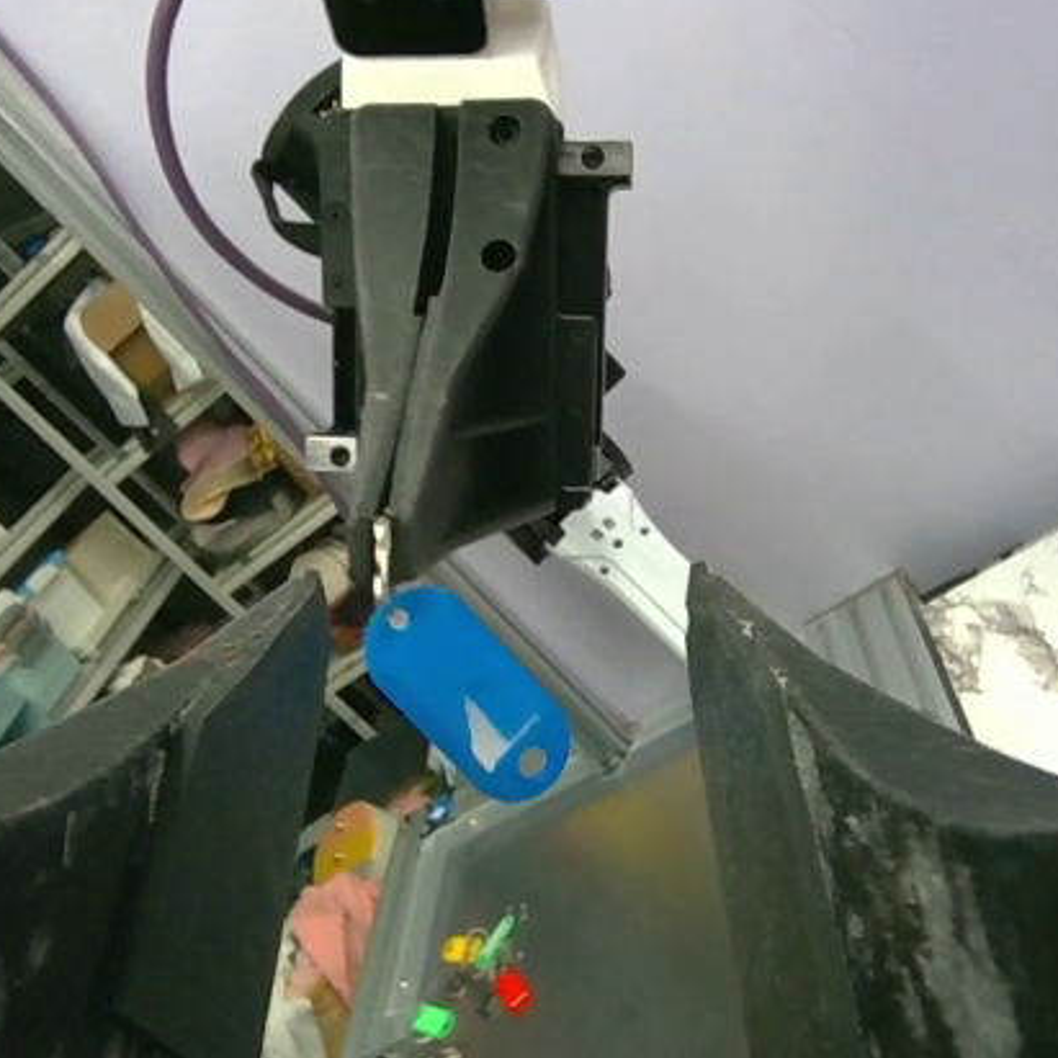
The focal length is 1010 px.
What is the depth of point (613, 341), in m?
0.774
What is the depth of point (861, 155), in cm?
69.4
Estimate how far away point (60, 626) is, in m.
2.364
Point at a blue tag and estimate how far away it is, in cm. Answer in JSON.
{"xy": [441, 665], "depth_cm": 18.4}
